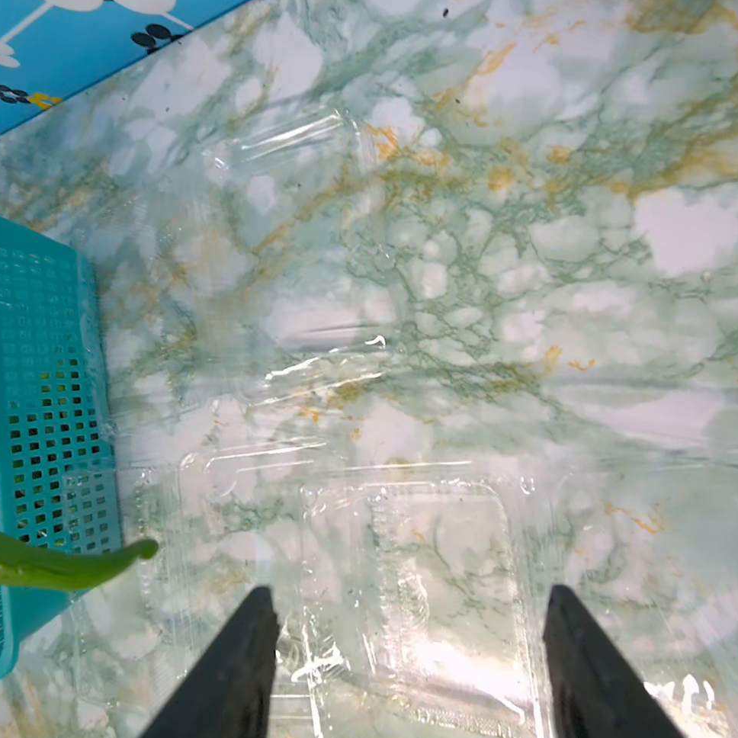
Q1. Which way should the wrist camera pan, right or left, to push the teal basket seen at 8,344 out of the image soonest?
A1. right

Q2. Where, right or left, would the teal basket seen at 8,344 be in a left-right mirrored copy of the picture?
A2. right

